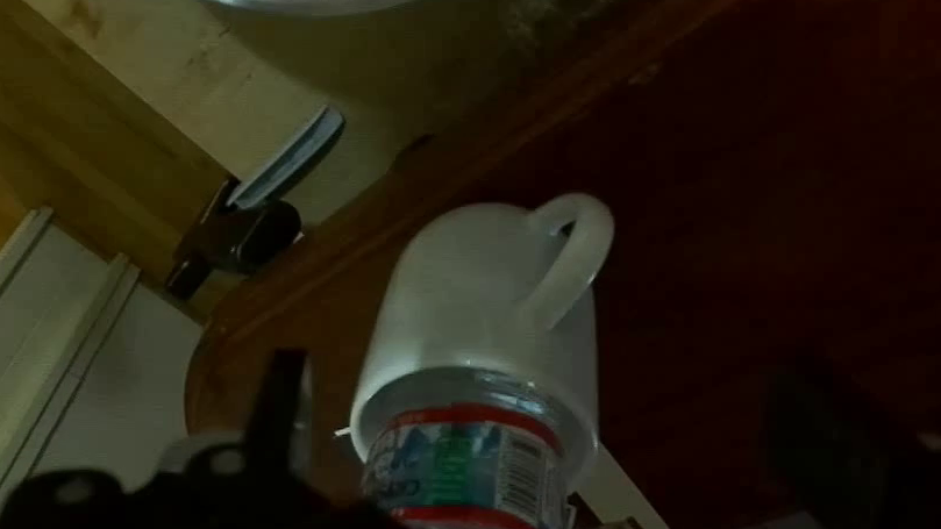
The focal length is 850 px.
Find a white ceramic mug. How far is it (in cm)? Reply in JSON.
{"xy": [489, 306], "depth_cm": 27.6}
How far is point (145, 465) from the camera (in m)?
1.848
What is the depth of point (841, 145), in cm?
29.4
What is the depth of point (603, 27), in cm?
30.9
